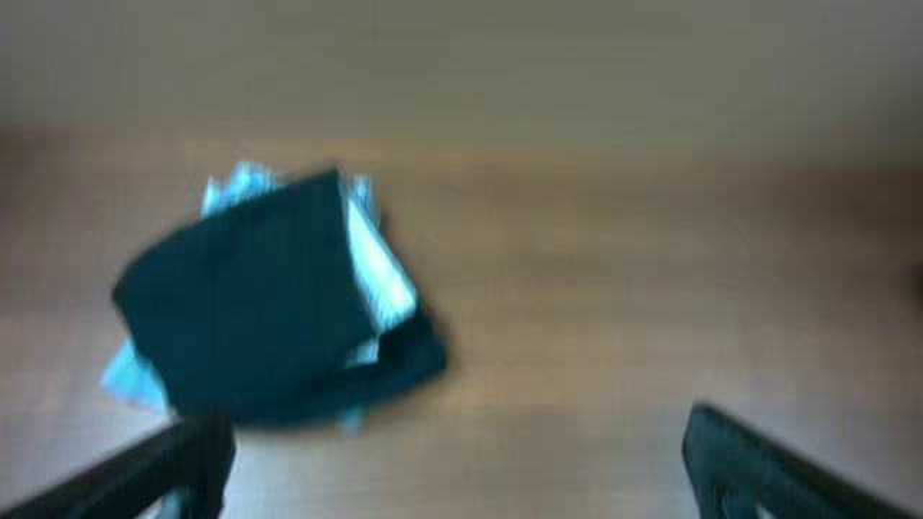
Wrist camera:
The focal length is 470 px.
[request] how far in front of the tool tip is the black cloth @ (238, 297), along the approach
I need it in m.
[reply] About 0.285m, forward only.
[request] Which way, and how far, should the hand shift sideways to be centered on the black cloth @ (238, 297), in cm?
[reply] Around 19.8cm left.
